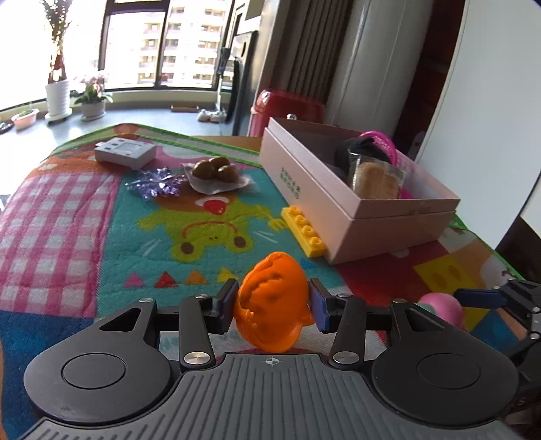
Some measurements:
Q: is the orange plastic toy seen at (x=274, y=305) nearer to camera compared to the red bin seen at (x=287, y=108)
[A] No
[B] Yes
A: B
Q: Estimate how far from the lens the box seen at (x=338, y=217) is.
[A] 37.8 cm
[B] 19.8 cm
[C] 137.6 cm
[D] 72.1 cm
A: B
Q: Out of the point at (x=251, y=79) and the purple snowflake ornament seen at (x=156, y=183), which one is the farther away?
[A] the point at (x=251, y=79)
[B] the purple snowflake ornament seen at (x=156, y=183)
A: A
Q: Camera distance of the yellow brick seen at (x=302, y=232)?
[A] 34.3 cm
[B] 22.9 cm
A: B
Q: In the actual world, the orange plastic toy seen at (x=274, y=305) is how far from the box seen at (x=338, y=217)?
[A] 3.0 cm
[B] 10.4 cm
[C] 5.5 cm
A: B
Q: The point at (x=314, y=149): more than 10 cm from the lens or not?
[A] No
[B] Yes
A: B
